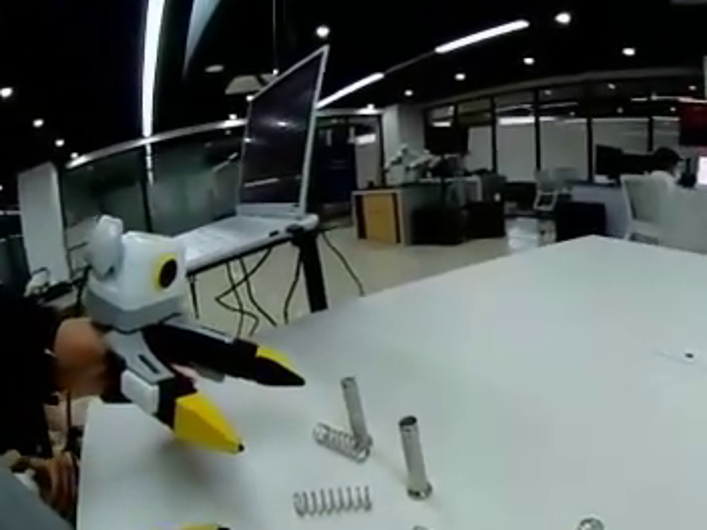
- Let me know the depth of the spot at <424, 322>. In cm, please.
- 56.0 cm.
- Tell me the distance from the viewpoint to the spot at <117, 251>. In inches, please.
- 11.0 in.
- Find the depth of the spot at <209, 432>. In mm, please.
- 226 mm.
